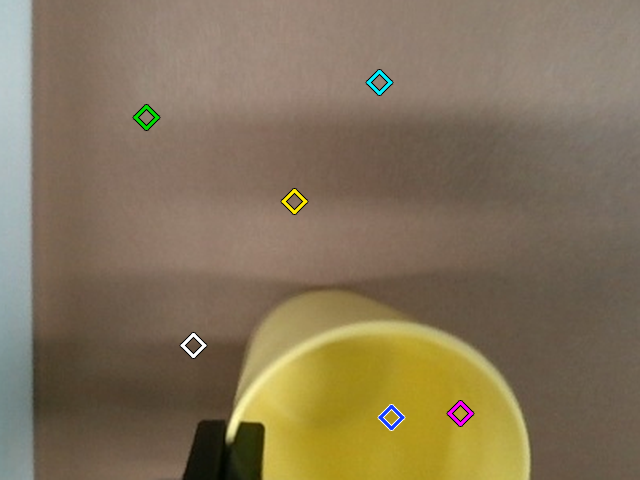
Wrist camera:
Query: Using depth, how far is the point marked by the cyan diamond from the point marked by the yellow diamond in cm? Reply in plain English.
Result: The direct distance between the point marked by the cyan diamond and the point marked by the yellow diamond works out to 5.0 cm.
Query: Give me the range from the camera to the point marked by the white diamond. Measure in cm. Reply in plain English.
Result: The distance between the lens and the point marked by the white diamond is 22.5 cm.
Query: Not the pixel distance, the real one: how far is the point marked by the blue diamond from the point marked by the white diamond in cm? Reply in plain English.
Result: Measured in 3D, the distance from the point marked by the blue diamond to the point marked by the white diamond is 7.6 cm.
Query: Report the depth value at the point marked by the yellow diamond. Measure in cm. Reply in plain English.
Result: The camera sees the point marked by the yellow diamond at a depth of 21.8 cm.
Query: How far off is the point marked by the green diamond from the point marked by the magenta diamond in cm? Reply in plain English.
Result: The real-world distance between the point marked by the magenta diamond and the point marked by the green diamond is approximately 14.1 cm.
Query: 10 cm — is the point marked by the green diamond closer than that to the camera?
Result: no
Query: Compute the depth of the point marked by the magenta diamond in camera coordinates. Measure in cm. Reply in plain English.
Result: From the lens, the point marked by the magenta diamond is about 19.3 cm away.
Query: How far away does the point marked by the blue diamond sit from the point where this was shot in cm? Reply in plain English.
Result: From the viewpoint of this photo, the point marked by the blue diamond is 22.1 cm away.
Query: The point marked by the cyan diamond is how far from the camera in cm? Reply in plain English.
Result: In camera coordinates, the point marked by the cyan diamond has a depth of 21.3 cm.
